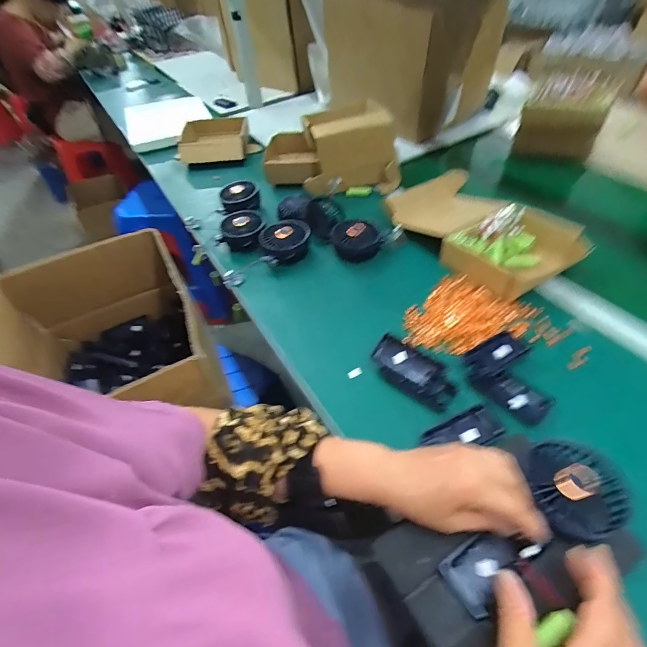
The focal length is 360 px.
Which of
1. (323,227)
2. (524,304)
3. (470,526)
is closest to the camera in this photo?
(470,526)

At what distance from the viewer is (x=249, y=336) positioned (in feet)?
5.125

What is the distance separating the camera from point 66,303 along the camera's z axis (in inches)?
25.91

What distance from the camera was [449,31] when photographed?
766 mm

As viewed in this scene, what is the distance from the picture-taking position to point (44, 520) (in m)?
0.170

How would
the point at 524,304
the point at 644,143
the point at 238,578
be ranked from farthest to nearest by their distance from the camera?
the point at 644,143, the point at 524,304, the point at 238,578

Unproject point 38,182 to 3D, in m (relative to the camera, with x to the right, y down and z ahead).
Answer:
(-1.669, -0.828, 2.091)

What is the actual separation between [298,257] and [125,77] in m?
1.647

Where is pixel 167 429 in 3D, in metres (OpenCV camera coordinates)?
(-0.137, 0.094, 0.314)

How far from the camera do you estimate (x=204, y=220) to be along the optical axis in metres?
0.768

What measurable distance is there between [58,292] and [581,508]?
803 mm

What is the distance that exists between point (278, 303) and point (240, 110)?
0.956 metres

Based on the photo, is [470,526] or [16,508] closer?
[16,508]

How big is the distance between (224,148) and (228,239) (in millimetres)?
450

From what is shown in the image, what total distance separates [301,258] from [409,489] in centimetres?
44.2

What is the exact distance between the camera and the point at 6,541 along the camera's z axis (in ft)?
0.507

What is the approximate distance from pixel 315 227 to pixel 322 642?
609 mm

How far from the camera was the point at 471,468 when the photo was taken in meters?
0.298

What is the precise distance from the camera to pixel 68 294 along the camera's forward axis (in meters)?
0.651

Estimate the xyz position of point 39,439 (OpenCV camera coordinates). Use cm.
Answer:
(-15.5, 6.3, 19.5)

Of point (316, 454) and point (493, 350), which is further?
point (493, 350)

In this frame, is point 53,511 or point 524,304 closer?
point 53,511

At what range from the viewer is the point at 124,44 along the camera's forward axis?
183.2 centimetres
